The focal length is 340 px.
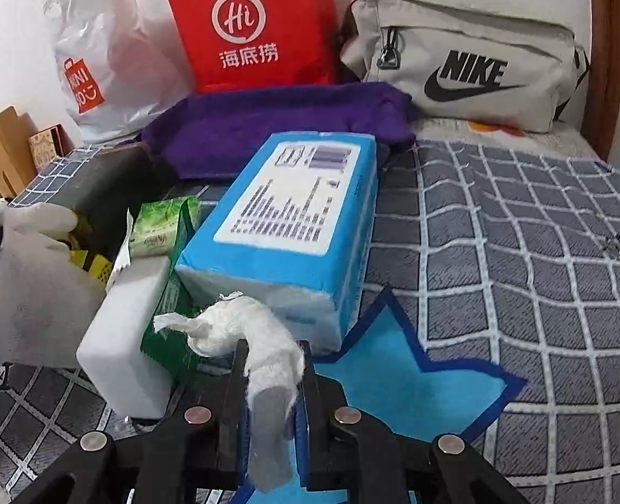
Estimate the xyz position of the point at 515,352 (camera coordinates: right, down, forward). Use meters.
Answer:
(0.118, 0.055, 0.158)

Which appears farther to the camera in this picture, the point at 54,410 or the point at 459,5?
the point at 459,5

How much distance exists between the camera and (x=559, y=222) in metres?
0.24

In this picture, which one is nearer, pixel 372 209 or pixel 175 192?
pixel 372 209

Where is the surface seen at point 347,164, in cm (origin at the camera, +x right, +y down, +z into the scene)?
(2.6, -5.8, 21.8)

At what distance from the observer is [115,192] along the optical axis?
0.870 feet

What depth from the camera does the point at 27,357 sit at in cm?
14.3

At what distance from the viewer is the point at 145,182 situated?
307 millimetres

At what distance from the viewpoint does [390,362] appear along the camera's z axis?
17.5 centimetres

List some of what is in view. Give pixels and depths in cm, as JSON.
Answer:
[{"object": "gauze roll", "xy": [261, 335], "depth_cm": 10.9}]

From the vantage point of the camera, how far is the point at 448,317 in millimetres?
187

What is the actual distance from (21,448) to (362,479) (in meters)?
0.23

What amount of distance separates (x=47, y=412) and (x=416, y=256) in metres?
0.28

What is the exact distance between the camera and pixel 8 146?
667 millimetres

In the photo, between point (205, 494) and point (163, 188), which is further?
point (163, 188)

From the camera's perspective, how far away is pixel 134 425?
6.12 inches

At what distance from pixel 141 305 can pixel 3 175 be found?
1.22m

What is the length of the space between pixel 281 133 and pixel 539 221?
0.23 meters
